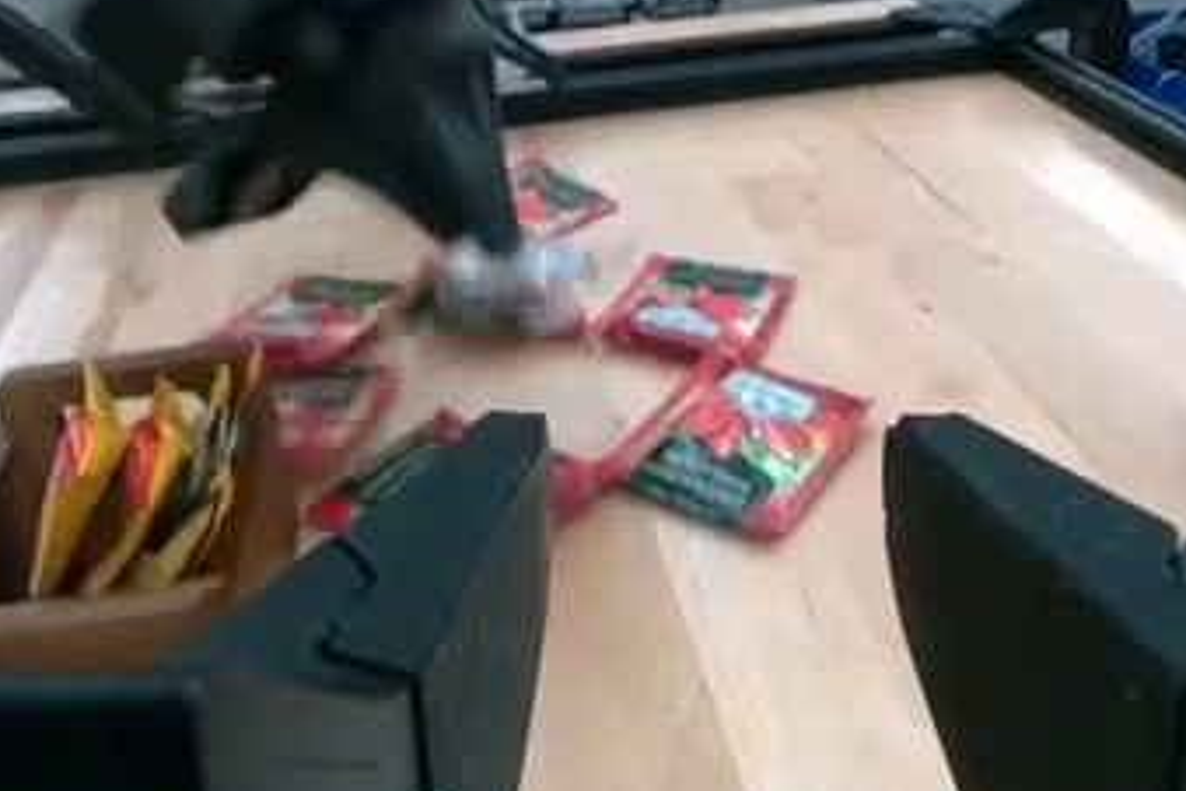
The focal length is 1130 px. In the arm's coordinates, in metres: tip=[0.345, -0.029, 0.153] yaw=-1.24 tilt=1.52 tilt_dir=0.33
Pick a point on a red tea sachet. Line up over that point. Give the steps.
Red tea sachet: pixel (697, 309)
Where the gripper would land: below the picture
Offset right in the picture ≈ 0.013 m
Offset up in the picture ≈ 0.306 m
Picture right, in the arm's axes = (cos(yaw), sin(yaw)) = (cos(-1.24), sin(-1.24)) = (0.325, -0.946)
Picture up, in the arm's axes = (-sin(yaw), cos(yaw)) = (0.946, 0.325)
Move = offset right × picture right + offset up × picture up = 0.013 × (0.325, -0.946) + 0.306 × (0.946, 0.325) = (0.294, 0.087) m
New position = tip + move = (0.345, -0.029) + (0.294, 0.087) = (0.639, 0.058) m
Distance to move = √(0.294² + 0.087²) = 0.307 m
Lined up to begin with (within 0.02 m)? 0.307 ≥ 0.02, so no
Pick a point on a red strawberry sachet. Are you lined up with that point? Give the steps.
Red strawberry sachet: pixel (736, 449)
Where the gripper would land: below the picture
Offset right in the picture ≈ 0.019 m
Offset up in the picture ≈ 0.213 m
Picture right, in the arm's axes = (cos(yaw), sin(yaw)) = (cos(-1.24), sin(-1.24)) = (0.325, -0.946)
Picture up, in the arm's axes = (-sin(yaw), cos(yaw)) = (0.946, 0.325)
Move = offset right × picture right + offset up × picture up = 0.019 × (0.325, -0.946) + 0.213 × (0.946, 0.325) = (0.208, 0.051) m
New position = tip + move = (0.345, -0.029) + (0.208, 0.051) = (0.553, 0.022) m
Distance to move = √(0.208² + 0.051²) = 0.214 m
Lined up (within 0.02 m)? 0.214 ≥ 0.02, so no
